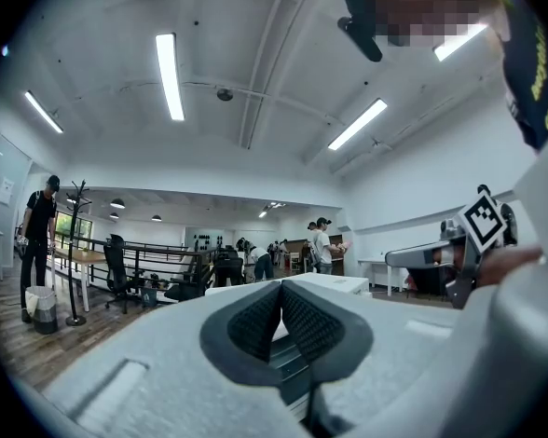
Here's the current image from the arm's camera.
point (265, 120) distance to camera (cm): 230
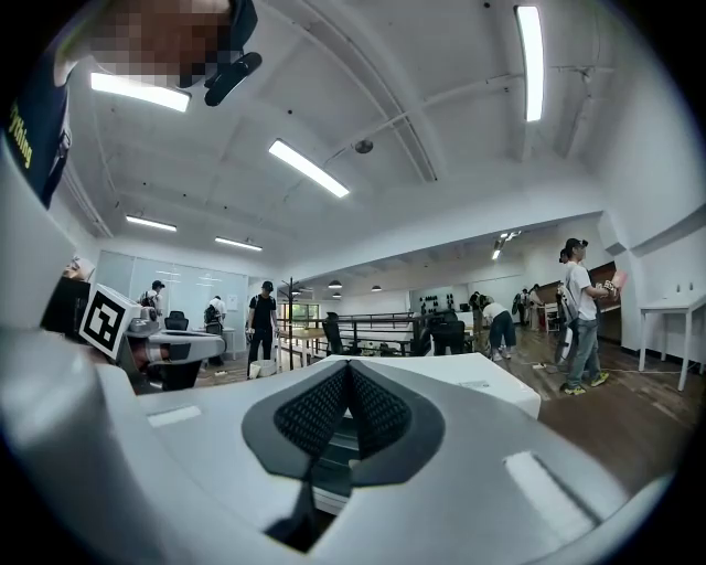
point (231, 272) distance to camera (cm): 440
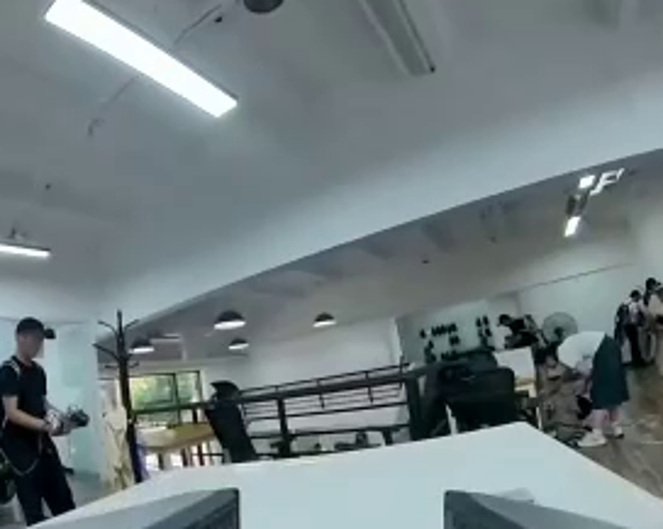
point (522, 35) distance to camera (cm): 262
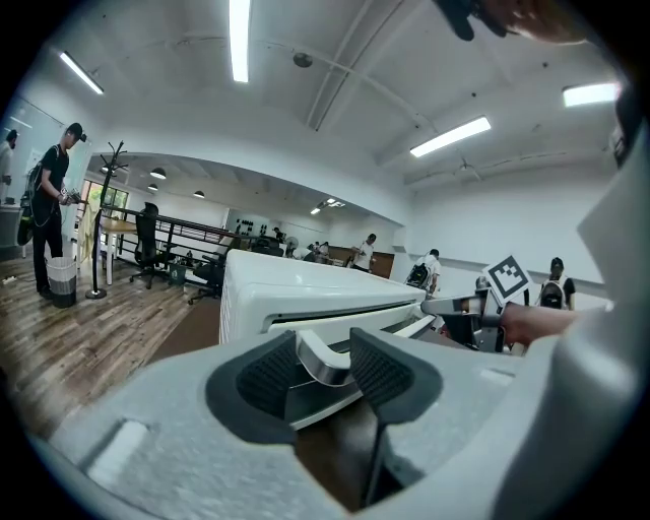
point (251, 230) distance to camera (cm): 449
